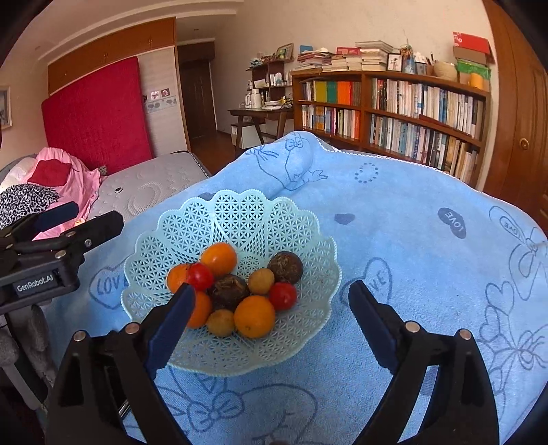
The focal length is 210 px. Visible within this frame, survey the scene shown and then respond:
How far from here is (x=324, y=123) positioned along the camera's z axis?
1.617 meters

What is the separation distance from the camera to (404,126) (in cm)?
100.1

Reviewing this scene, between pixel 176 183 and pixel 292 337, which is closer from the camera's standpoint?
pixel 292 337

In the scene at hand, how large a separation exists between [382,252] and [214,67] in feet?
18.667

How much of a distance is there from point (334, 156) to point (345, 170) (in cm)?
6.1

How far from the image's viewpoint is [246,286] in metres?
0.205

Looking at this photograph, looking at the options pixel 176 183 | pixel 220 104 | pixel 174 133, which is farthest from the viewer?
pixel 220 104

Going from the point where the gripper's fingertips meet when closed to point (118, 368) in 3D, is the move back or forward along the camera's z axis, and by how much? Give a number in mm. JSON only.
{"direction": "back", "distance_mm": 86}

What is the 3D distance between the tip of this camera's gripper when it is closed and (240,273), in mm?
118

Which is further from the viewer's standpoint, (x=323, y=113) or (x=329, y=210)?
(x=323, y=113)

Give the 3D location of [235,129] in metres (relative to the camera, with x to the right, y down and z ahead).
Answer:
(-0.578, -1.494, 3.036)

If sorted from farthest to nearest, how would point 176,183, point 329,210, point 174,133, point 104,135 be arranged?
point 174,133, point 104,135, point 176,183, point 329,210

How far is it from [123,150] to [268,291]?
330.6cm

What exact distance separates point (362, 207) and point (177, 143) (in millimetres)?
3568

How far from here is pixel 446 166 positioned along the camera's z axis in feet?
2.757

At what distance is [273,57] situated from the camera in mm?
1892

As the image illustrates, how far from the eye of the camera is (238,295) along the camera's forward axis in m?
0.192

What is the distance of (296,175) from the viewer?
0.367m

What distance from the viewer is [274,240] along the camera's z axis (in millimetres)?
260

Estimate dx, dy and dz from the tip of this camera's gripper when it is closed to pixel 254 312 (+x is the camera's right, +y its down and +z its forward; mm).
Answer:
(-16, 37, 36)

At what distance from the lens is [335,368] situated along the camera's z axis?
149mm

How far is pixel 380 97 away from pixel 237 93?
3141 mm

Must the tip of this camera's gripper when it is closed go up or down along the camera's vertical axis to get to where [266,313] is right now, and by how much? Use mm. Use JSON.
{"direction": "down", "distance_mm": 38}

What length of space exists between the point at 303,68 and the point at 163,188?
1.499 meters

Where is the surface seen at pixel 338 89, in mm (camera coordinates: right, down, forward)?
(519, -1067, 1356)

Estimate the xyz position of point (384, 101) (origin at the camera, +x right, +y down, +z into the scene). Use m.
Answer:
(0.719, -0.792, 1.043)

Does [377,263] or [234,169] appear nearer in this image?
[377,263]
